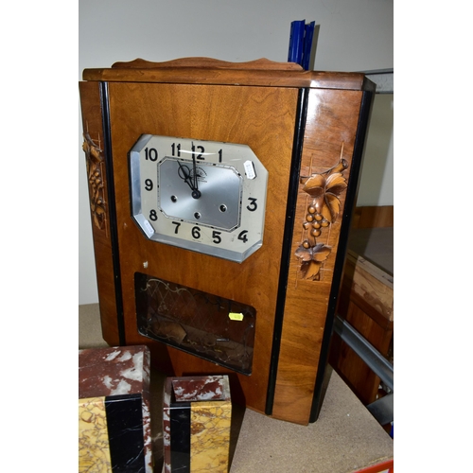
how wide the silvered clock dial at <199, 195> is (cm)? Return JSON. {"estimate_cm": 24.0}
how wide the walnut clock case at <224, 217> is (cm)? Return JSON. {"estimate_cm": 42.3}
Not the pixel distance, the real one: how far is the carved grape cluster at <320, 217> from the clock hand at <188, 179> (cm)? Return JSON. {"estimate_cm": 22.4}
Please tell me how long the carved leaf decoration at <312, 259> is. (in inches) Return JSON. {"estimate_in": 2.4}
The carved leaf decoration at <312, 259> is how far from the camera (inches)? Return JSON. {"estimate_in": 30.9}
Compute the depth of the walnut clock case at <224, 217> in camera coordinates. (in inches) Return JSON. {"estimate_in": 32.9}
